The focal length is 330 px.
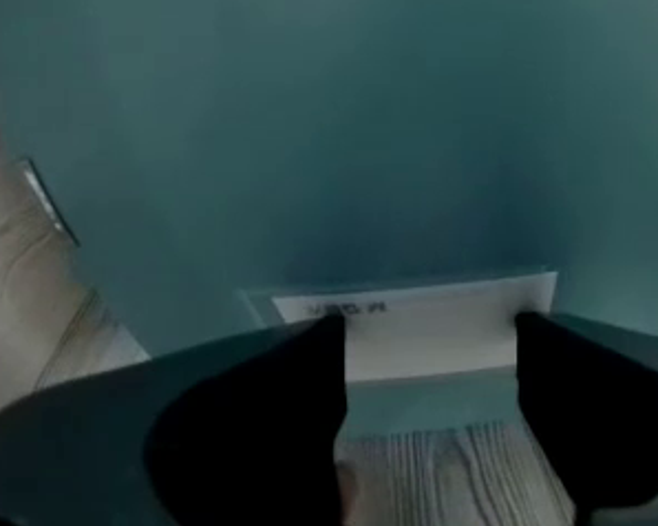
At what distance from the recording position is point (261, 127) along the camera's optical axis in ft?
0.24

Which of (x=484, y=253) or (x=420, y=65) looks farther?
(x=484, y=253)

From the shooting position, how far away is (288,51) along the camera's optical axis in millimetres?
60

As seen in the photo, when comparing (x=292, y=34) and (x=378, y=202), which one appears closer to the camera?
(x=292, y=34)

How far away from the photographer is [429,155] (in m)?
0.07

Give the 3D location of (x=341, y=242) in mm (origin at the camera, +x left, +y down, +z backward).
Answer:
(-3, -5, -91)

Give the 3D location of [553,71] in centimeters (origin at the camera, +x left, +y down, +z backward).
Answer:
(-4.3, -3.6, -4.8)

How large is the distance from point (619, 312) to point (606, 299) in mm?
17

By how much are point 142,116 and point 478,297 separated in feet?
0.34

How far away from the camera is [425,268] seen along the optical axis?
0.09m

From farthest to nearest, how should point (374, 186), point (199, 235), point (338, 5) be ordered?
point (199, 235), point (374, 186), point (338, 5)

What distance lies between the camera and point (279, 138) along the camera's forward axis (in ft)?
0.24

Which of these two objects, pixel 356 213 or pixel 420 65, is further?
pixel 356 213

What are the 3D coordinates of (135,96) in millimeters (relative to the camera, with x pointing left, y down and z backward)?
(49, -36, -74)

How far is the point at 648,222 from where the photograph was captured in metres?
0.07

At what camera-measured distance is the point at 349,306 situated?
10.7cm

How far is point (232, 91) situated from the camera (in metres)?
0.07

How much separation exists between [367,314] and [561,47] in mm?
91

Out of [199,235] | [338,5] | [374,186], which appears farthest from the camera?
[199,235]

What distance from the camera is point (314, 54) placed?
0.193ft

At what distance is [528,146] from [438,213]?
0.090ft

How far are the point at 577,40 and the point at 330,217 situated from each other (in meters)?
0.07
